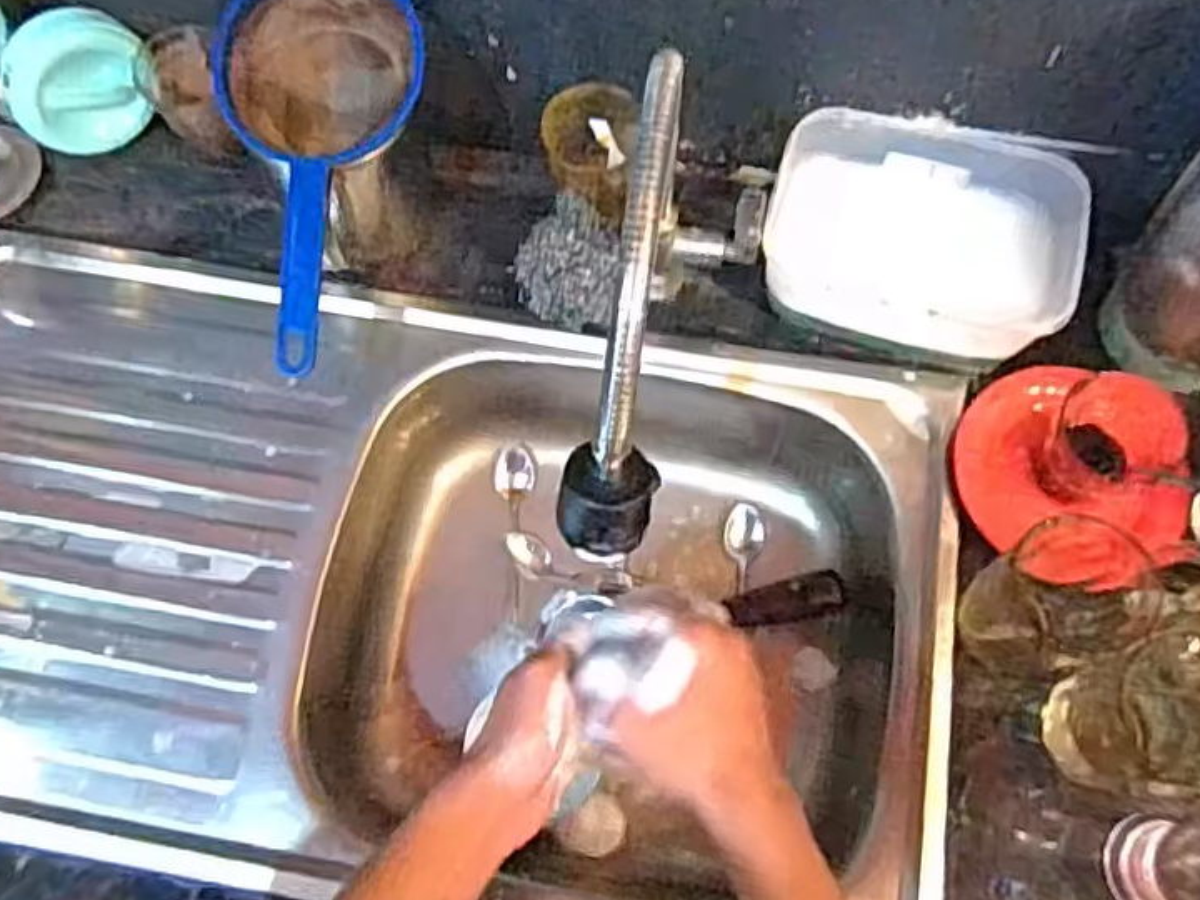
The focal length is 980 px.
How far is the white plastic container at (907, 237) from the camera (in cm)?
67.4
